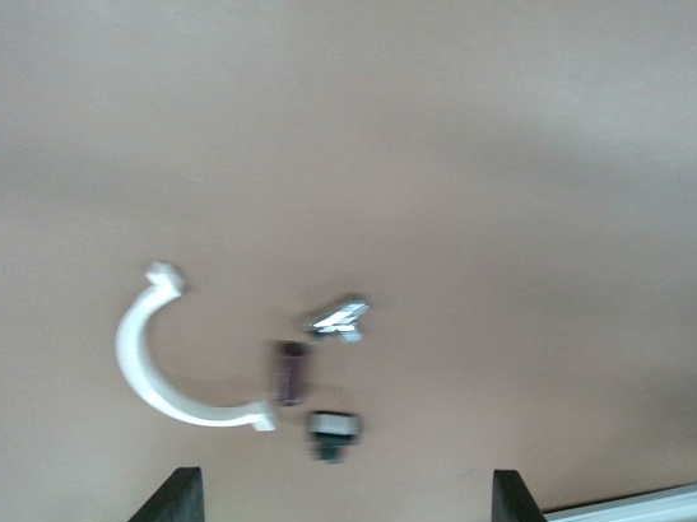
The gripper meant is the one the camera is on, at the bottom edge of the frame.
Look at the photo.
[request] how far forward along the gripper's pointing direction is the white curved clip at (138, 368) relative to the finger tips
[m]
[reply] 0.314 m
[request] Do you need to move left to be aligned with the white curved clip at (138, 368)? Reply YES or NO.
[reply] YES
